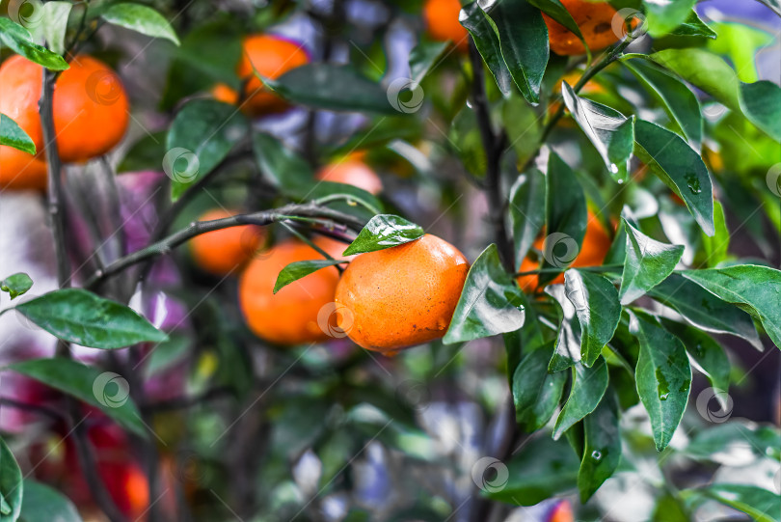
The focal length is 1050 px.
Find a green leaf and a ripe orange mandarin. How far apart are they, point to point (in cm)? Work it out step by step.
Green leaf: pixel (89, 319), depth ≈ 42.2 cm
Ripe orange mandarin: pixel (401, 294), depth ≈ 40.0 cm
Gap in the image plane ≈ 12.5 cm
Depth gap = 42.2 - 40.0 = 2.2 cm
Distance = sqrt(gap in the image plane^2 + depth gap^2) = sqrt(12.5^2 + 2.2^2) = 12.7 cm
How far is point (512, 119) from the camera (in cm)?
51.5
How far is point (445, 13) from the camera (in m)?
0.553
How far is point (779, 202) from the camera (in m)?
0.542
